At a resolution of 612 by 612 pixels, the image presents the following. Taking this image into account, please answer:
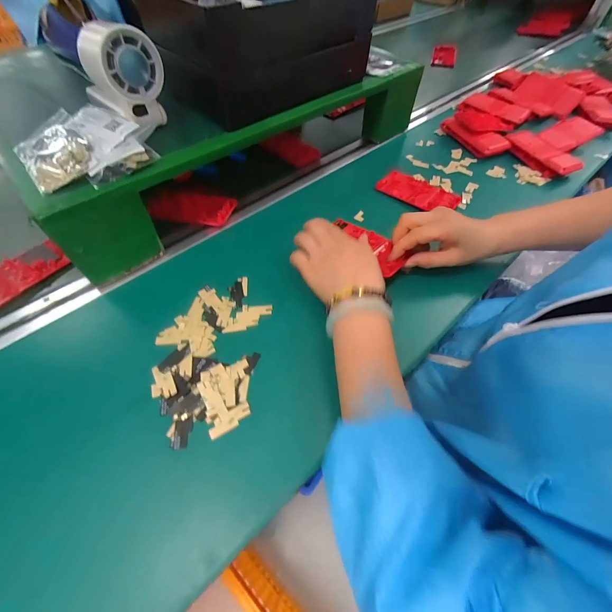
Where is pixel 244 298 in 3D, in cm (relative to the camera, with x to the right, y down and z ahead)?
(-7.2, -0.9, 35.9)

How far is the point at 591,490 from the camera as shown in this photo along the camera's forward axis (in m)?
0.141

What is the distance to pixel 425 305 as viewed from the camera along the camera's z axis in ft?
1.266

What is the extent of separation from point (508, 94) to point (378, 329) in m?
0.714

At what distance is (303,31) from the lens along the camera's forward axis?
14.03 inches

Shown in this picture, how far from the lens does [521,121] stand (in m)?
0.594

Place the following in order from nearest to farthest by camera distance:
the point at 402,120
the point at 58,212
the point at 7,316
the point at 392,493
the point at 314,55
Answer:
the point at 392,493
the point at 58,212
the point at 7,316
the point at 314,55
the point at 402,120

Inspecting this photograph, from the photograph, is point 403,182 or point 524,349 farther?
point 403,182

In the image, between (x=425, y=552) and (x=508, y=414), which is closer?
(x=425, y=552)

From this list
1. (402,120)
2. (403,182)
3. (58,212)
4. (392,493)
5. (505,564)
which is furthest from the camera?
(402,120)

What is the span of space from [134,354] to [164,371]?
0.297 meters

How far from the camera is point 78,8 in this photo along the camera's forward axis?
0.468 metres

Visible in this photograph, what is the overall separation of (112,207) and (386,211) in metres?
0.360

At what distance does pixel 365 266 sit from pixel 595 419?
19.6 cm

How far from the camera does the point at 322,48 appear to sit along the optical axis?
0.384 meters

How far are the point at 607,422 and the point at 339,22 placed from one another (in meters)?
0.484

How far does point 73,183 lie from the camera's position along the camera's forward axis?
0.300 metres

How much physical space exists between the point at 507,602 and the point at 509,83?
90.2cm

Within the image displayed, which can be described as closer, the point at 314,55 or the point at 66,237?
the point at 66,237

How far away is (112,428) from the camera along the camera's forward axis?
486 mm

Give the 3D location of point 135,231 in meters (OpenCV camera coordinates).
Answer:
(-0.192, -0.083, 0.344)

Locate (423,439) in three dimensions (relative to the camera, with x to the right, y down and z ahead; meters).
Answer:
(0.088, 0.100, 0.229)

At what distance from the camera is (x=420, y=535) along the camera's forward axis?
183mm
